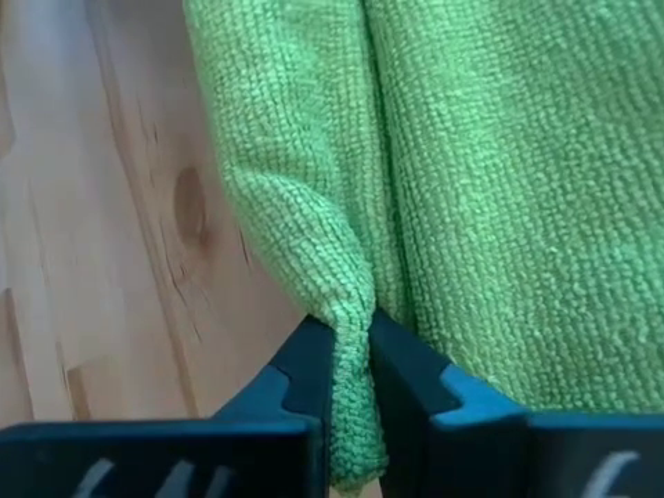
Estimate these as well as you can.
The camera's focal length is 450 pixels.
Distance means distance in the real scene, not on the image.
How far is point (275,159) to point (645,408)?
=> About 9.7 centimetres
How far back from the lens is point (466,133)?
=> About 10.8 centimetres
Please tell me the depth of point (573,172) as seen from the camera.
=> About 10.1 centimetres
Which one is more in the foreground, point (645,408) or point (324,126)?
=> Point (645,408)
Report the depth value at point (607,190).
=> About 9.8 centimetres
